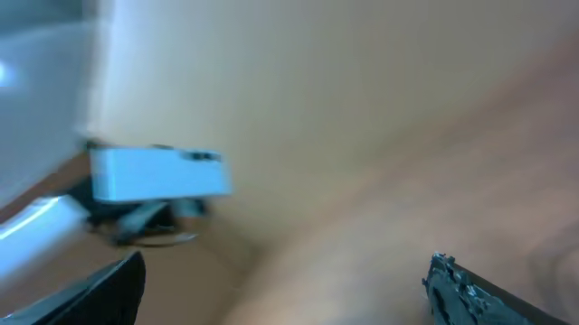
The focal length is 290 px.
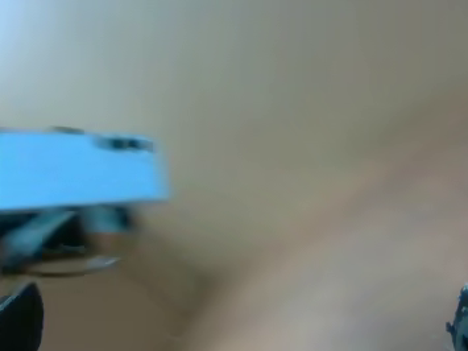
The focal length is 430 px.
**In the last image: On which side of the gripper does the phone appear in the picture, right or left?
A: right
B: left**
B: left

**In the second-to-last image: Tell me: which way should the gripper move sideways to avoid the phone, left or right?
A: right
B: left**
A: right

